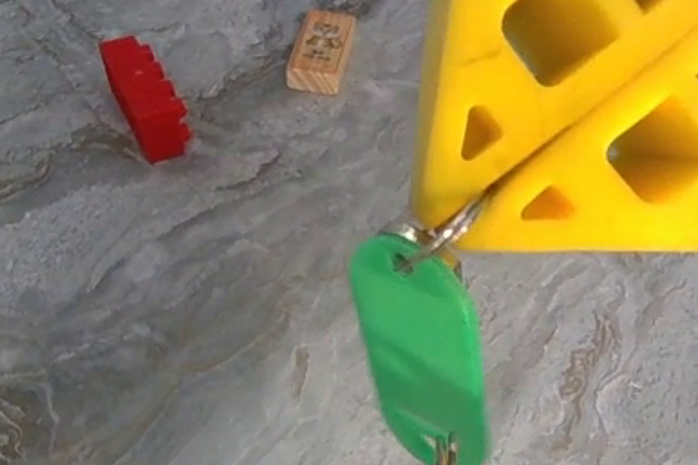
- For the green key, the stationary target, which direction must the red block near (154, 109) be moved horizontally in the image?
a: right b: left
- a
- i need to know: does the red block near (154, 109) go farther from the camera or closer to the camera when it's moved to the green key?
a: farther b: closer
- b
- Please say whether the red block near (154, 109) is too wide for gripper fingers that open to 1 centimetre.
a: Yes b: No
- a
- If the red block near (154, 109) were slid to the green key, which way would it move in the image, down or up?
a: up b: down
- b
